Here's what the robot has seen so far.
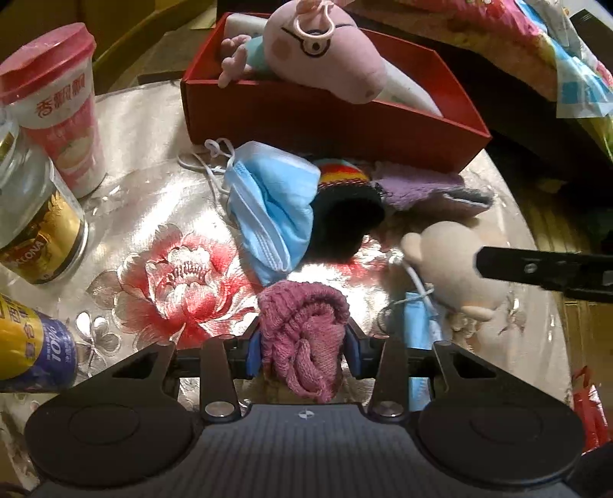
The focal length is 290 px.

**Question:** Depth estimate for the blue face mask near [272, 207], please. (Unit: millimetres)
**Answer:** ~184 mm.

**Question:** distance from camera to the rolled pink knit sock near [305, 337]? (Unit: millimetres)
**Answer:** ~118 mm.

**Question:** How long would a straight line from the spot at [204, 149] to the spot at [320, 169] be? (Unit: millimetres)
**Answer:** ~107 mm.

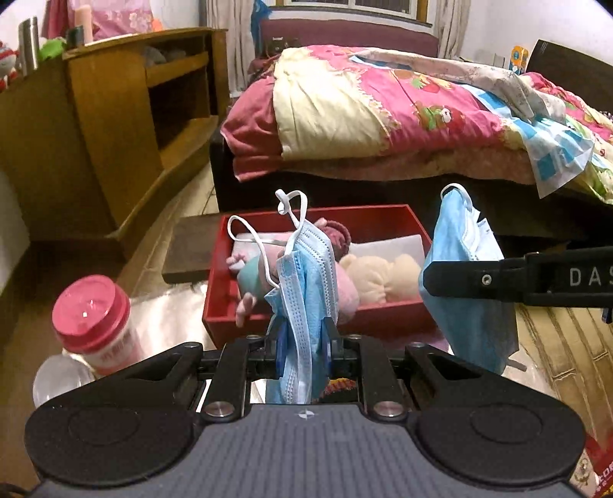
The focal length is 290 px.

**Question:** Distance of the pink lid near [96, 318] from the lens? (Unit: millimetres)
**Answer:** ~177 mm.

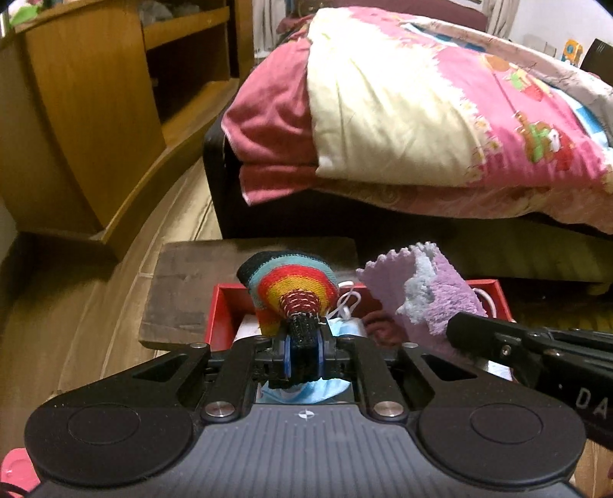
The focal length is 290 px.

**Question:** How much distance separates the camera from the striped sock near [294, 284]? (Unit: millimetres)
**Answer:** ~137 mm.

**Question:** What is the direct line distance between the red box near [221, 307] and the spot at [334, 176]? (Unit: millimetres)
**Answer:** ~170 mm.

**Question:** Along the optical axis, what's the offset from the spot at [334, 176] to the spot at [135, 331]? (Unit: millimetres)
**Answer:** ~232 mm.

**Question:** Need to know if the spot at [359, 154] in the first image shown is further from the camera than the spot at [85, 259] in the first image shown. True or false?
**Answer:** True.

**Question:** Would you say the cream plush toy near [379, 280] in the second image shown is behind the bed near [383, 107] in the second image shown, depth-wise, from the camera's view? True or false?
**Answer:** False.

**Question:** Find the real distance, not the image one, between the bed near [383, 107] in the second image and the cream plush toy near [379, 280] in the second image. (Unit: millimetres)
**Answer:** ~311 mm.

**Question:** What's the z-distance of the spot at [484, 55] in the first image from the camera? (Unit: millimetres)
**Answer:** ~355 mm.

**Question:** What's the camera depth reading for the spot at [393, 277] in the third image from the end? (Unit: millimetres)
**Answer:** ~218 mm.

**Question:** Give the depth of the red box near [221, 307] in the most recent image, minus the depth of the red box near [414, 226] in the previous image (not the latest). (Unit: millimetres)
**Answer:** -143 mm.

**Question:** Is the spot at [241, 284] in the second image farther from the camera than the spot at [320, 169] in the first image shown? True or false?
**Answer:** True.

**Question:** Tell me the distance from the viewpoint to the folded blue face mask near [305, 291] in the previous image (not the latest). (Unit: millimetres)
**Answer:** ~143 mm.

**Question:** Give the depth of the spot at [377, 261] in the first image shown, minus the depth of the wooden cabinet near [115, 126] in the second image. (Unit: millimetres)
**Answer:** -344 mm.

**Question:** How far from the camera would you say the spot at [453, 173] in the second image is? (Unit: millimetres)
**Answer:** ~505 mm.

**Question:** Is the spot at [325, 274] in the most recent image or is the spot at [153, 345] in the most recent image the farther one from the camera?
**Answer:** The spot at [153, 345] in the most recent image.

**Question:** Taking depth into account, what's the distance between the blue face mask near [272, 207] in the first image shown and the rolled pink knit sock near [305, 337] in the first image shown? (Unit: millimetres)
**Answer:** ~96 mm.

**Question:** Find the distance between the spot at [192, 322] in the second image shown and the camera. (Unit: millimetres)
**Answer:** ~335 mm.

